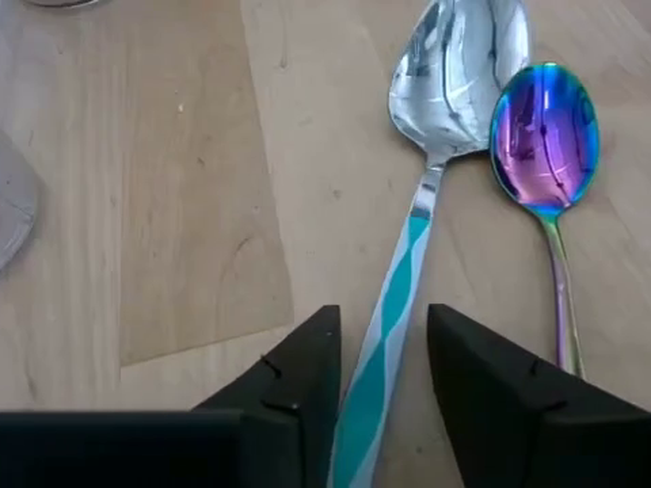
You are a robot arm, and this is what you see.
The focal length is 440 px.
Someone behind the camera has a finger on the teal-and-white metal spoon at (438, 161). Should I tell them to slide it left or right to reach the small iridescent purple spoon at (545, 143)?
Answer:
Right
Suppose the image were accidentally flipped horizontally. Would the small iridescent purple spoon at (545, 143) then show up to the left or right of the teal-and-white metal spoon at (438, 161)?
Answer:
Left
